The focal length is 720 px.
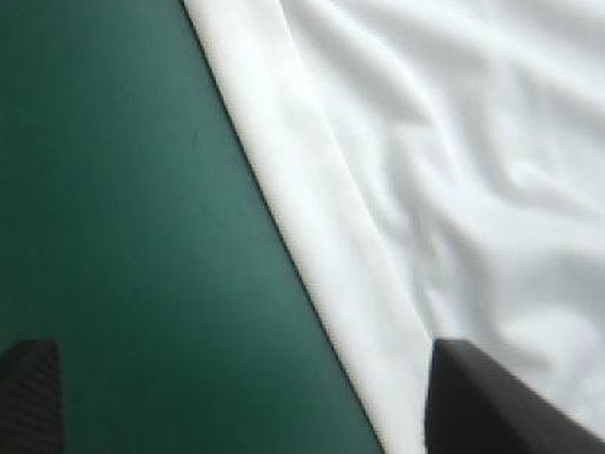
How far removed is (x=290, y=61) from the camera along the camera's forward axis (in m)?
0.271

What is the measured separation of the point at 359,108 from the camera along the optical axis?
272mm

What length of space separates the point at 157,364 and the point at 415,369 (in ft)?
0.301

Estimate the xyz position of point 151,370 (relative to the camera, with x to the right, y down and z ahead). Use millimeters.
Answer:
(-53, 51, 253)

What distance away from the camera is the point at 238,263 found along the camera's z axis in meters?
0.262

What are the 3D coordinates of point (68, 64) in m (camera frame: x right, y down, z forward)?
(-0.088, -0.061, 0.262)

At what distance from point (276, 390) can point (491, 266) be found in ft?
0.296

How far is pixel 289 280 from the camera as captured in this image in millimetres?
263

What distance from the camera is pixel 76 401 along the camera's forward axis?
24.9 cm

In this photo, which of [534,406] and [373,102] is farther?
[373,102]

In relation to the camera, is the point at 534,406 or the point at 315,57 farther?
the point at 315,57

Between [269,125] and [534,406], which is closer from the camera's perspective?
[534,406]

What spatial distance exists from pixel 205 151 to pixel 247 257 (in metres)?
0.043

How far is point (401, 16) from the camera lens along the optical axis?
0.279 m

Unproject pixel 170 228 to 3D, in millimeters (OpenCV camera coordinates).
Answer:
(-48, 1, 260)

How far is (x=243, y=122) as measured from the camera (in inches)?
10.50

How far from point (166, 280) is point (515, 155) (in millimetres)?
138

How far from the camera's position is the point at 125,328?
0.832ft

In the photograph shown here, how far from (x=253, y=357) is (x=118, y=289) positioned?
0.054 m

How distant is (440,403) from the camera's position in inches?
4.55

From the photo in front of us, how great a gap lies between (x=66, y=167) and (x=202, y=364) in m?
0.088
